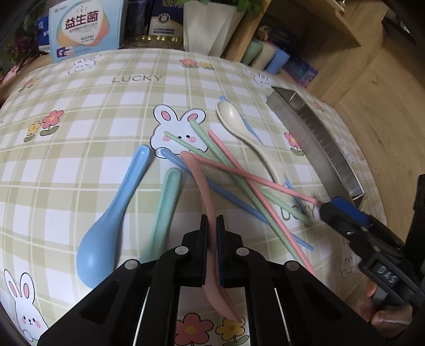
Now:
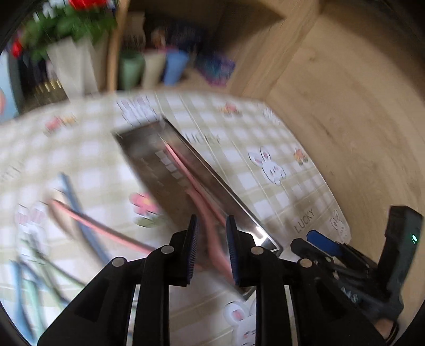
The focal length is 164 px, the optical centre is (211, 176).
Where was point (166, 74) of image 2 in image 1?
[270, 63]
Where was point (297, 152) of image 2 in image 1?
[357, 151]
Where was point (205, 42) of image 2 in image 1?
[292, 46]
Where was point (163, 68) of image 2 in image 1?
[272, 57]
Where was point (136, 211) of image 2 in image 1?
[290, 144]
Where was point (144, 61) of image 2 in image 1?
[262, 47]
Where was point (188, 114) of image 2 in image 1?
hidden
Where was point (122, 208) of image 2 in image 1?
[280, 137]
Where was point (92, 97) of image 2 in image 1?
[219, 58]
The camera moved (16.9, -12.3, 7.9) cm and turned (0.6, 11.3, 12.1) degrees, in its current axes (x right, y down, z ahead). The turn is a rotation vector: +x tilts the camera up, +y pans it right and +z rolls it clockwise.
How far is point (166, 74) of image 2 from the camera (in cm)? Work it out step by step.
Same point in image 1: (270, 63)
Lens distortion: too large to triangulate
Depth by eye ≈ 40.9 cm
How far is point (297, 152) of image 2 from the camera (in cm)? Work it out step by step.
Same point in image 1: (357, 151)
Lens distortion: too large to triangulate
Depth by eye ≈ 45.2 cm
